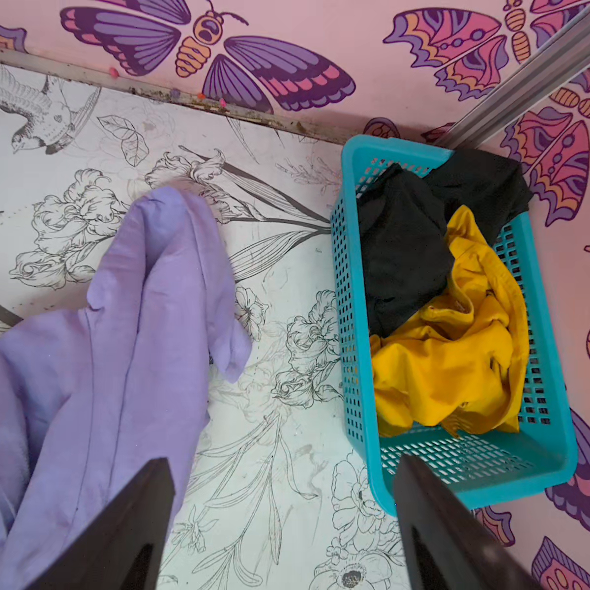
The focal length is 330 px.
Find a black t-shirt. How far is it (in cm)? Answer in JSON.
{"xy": [406, 254], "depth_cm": 36.0}
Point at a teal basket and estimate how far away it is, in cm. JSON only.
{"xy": [469, 474], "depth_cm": 33.8}
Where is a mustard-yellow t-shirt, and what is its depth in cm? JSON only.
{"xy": [447, 367], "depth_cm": 33.4}
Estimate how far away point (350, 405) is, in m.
0.37
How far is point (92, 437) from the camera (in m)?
0.26
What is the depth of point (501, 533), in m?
0.44
